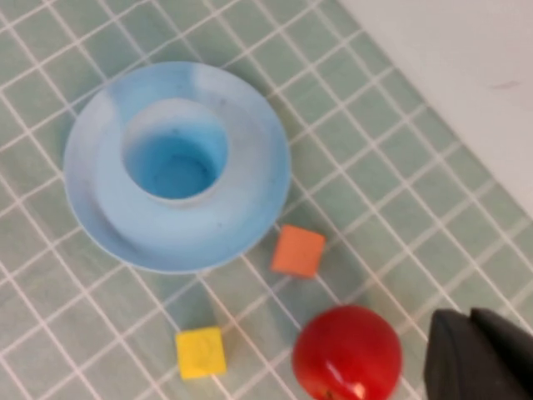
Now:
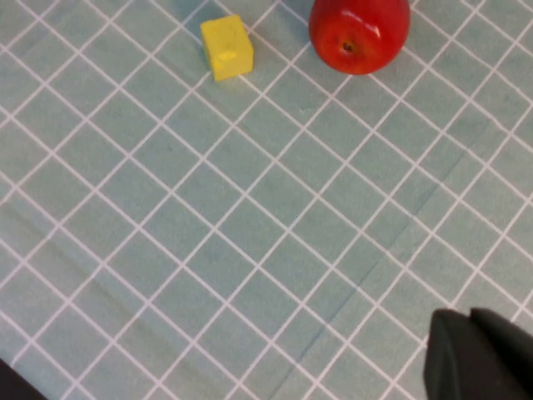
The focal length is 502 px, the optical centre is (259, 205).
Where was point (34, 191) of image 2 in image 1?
out of view
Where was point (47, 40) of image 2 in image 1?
[13, 304]
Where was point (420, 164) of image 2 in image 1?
out of view
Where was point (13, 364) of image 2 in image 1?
out of view
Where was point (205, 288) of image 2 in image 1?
out of view
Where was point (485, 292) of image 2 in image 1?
out of view
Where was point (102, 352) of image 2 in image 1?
out of view
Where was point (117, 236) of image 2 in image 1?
out of view
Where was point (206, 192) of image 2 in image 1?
out of view
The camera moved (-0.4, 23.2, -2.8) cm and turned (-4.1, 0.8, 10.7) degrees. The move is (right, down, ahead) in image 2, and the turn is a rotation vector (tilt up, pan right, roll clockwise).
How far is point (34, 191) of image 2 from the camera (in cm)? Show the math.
In image 1: out of view, so can't triangulate
Estimated depth ≈ 41.8 cm
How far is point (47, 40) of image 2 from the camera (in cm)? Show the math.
In image 1: (13, 304)
Lens distortion: small
Without the rotation = (13, 304) rotated by (4.1, -0.8, -10.7) degrees = (27, 312)
Disparity in y = 312 - 40 = 272 px
Pixels from centre = 312 - 205 = 107 px
Depth = (focal length · move down - pixels from centre · move ahead) / disparity = (502 · 23.2 - 107 · (-2.8)) / 272 = (11646.4 - (-299.6)) / 272 = 11946 / 272 = 43.9 cm
